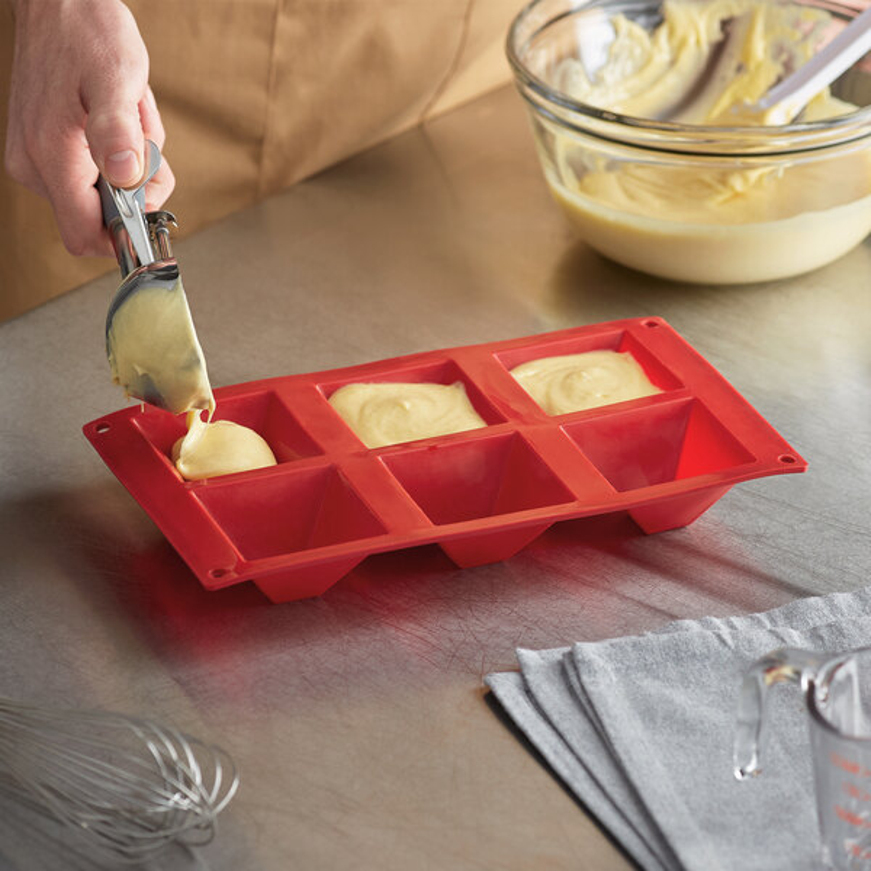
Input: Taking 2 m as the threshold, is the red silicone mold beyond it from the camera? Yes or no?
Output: No.
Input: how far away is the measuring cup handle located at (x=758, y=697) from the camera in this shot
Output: Roughly 0.704 m.
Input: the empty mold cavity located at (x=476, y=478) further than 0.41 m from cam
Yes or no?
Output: Yes.
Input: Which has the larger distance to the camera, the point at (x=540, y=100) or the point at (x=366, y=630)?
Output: The point at (x=540, y=100).
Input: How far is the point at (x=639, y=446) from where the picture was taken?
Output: Roughly 0.936 m.
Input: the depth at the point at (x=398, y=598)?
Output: Roughly 0.869 m.
